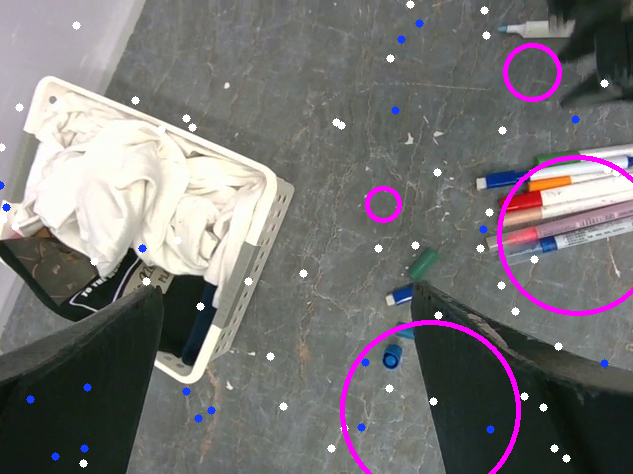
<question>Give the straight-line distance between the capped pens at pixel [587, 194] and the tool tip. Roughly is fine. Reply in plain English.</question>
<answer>Roughly 303 millimetres.</answer>
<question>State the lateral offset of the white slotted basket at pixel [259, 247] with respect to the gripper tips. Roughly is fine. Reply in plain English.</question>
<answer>About 23 millimetres to the left, I think.</answer>
